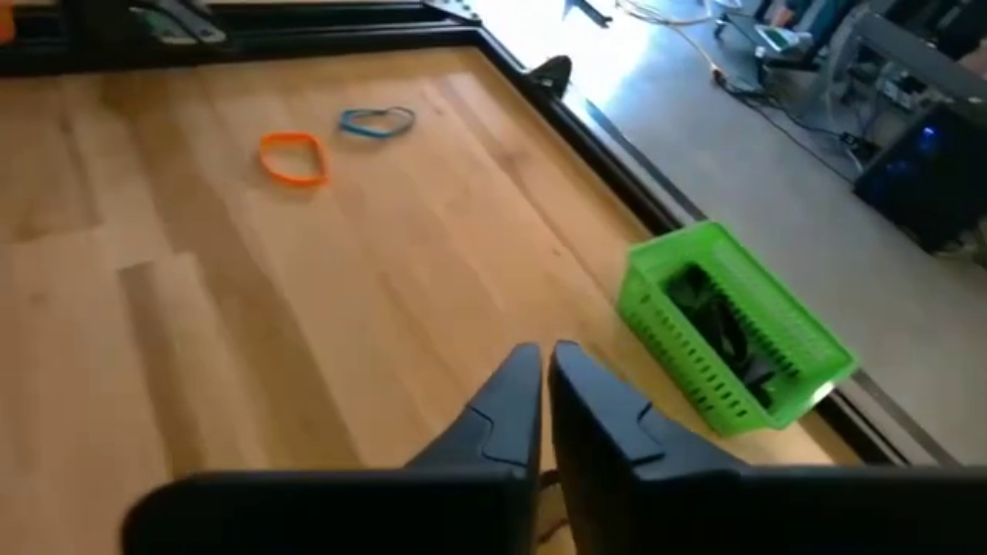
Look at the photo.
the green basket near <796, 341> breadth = 15.1 centimeters
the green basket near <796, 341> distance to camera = 38.2 centimeters
